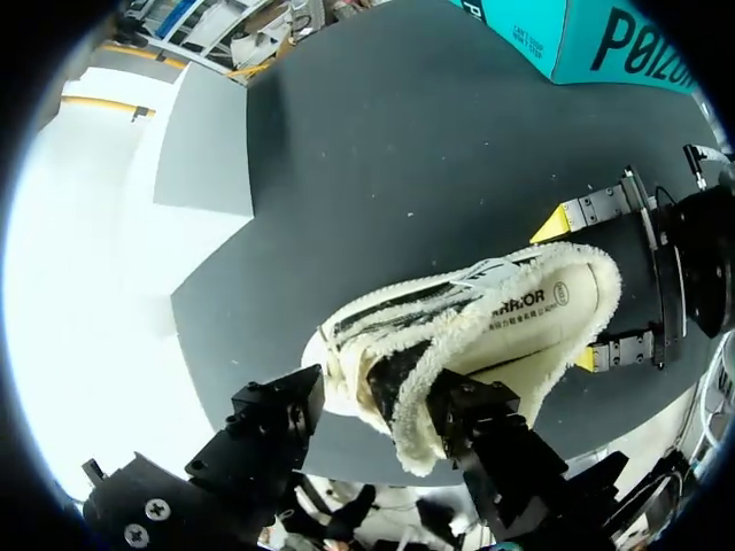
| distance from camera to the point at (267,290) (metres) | 0.271 |
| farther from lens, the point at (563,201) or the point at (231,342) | point at (231,342) |
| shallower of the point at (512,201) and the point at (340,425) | point at (512,201) |
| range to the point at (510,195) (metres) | 0.166 |
